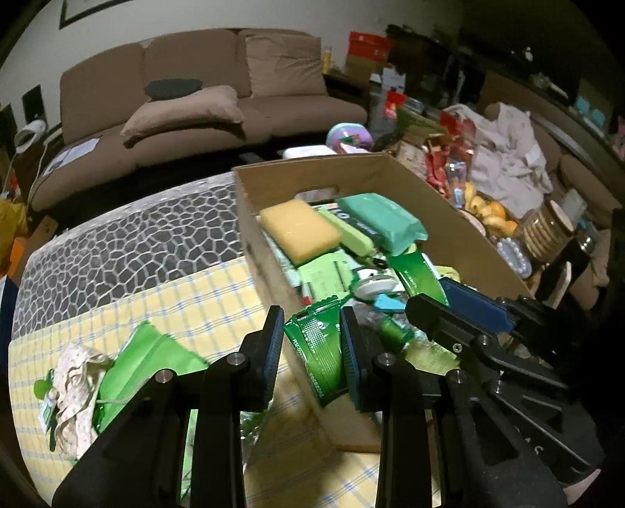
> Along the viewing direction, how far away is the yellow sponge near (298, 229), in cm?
31.4 centimetres
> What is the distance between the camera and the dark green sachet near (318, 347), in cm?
11.3 centimetres
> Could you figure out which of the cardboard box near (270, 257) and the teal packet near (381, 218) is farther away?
the teal packet
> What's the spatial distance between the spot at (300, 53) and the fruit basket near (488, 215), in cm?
152.4 centimetres
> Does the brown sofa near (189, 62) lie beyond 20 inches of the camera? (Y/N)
Y
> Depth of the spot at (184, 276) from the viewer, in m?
0.350 metres
